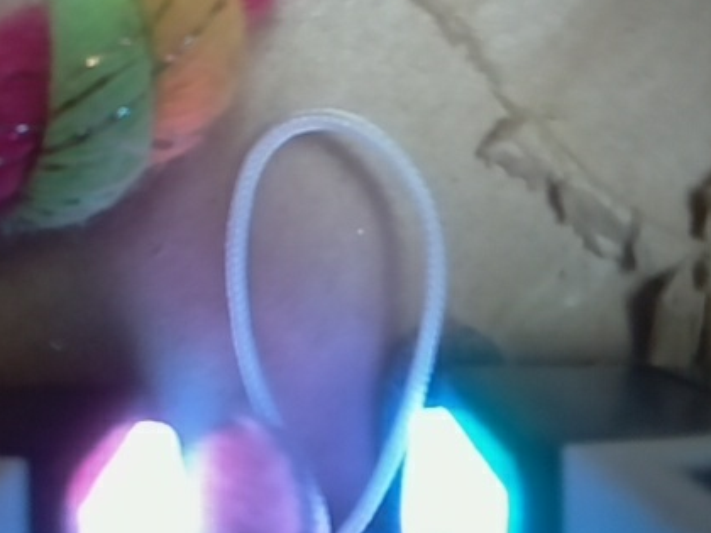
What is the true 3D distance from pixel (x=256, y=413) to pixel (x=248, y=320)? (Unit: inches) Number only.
0.4

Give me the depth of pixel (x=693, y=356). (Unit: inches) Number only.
2.8

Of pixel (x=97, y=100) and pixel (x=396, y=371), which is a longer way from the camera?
pixel (x=396, y=371)

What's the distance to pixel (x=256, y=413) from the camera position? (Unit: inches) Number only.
2.5

